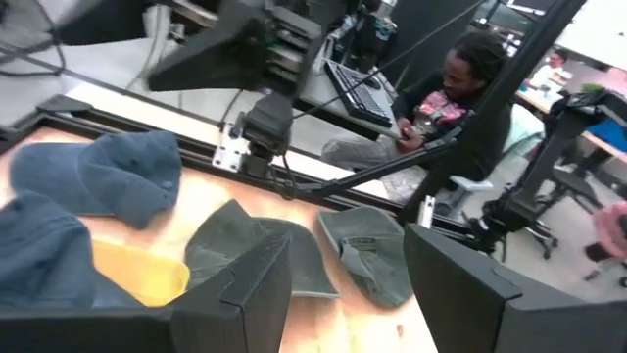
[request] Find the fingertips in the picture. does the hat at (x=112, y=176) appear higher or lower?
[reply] The hat at (x=112, y=176) is higher in the picture.
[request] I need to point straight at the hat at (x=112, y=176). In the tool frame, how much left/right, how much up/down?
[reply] Move the gripper 11.6 inches left and 3.5 inches down.
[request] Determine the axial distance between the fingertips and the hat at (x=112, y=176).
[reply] Around 12.4 inches to go.
